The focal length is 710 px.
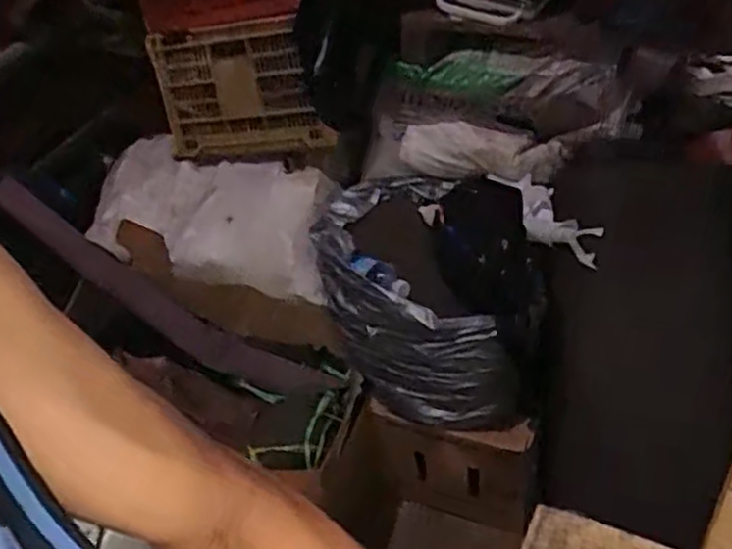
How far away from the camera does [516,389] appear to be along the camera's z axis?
1.330 meters

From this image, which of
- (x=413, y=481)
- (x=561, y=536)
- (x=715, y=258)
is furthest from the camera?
(x=413, y=481)

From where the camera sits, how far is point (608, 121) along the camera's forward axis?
1.408m

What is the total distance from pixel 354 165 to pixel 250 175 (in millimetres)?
304

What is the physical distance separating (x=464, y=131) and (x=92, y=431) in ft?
4.109

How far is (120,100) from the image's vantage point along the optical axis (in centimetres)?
178.6

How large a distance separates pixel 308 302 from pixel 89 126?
751mm

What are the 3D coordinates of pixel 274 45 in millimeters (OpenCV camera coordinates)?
(-201, -502, 1566)

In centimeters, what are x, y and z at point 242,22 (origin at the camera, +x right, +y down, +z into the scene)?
(-27.7, -56.8, 160.5)

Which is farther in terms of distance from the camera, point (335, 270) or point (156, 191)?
point (156, 191)

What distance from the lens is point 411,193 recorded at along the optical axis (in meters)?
1.494

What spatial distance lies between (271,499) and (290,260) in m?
1.270

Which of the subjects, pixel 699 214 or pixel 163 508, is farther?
pixel 699 214

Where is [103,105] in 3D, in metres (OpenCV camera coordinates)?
(-0.660, -0.425, 1.796)

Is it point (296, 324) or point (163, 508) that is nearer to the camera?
point (163, 508)

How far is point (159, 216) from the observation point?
175.2 cm

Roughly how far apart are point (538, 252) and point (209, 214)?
2.652ft

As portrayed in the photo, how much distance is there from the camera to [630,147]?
130.9 centimetres

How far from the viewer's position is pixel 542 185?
143.3 cm

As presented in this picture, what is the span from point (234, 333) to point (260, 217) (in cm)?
28.1

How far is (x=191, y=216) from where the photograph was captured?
5.713 ft

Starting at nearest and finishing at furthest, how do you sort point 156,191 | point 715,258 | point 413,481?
point 715,258 → point 413,481 → point 156,191

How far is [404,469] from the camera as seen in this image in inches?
59.65
